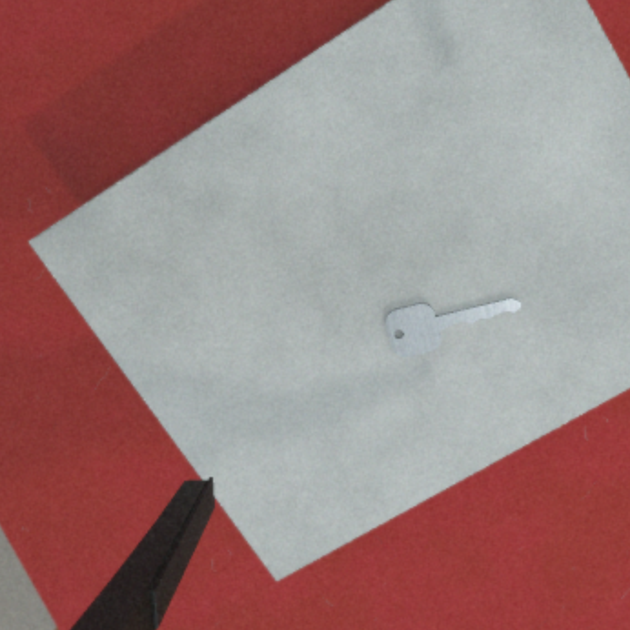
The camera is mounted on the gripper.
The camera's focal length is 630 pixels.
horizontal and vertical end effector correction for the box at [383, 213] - 0.018 m left, 0.045 m up
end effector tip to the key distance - 0.110 m
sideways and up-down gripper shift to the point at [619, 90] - 0.071 m right, 0.092 m up
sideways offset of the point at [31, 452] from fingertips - 0.203 m left
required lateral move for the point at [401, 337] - Left
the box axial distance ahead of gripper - 0.114 m
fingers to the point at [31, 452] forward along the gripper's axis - 0.169 m
